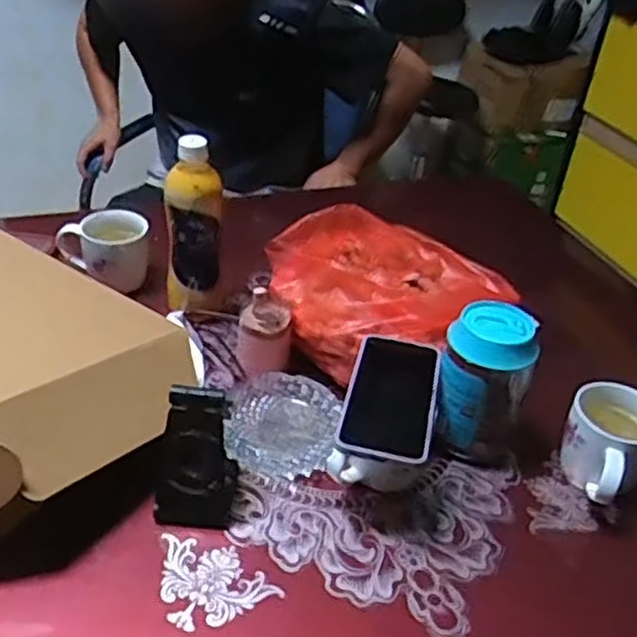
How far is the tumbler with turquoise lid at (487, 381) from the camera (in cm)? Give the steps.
Edges: (506, 302), (455, 457)
Physical size ≈ 15.7 cm
Size in pixels = √((506 - 455)² + (457 - 302)²) = 163 px
Focal length ≈ 740 px
Depth = focal length · physical size / size in pixels = 740 · 15.7 / 163 = 71.3 cm
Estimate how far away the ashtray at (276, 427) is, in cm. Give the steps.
Edges: (224, 422), (339, 422)
Physical size ≈ 11.4 cm
Size in pixels = 339 - 224 = 115 px
Depth = focal length · physical size / size in pixels = 740 · 11.4 / 115 = 73.4 cm
